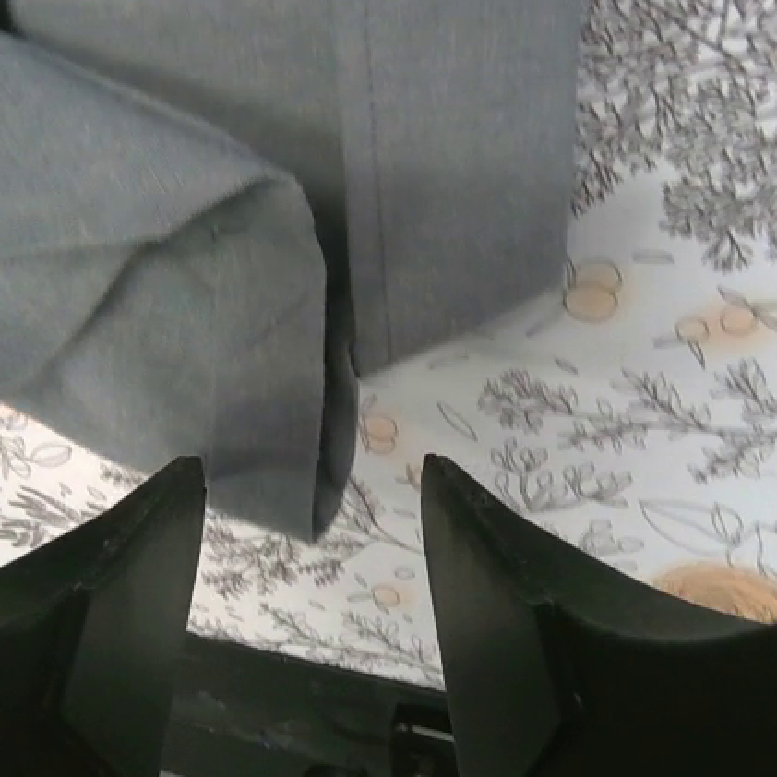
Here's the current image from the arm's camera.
Distance of the grey cloth at <109, 181> from the gripper fingertips? Reply in plain English.
Approximately 68 millimetres.
